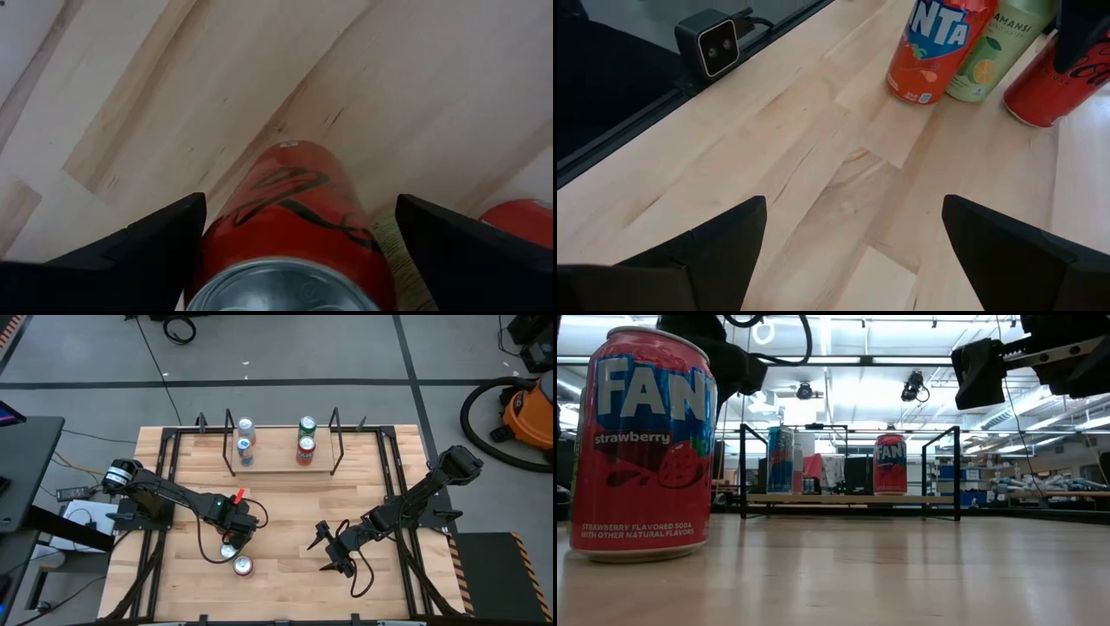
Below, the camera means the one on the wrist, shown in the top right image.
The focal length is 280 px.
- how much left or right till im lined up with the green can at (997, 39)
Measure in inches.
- 5.5 in to the right.
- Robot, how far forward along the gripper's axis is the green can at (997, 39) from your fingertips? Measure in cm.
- 17.5 cm.
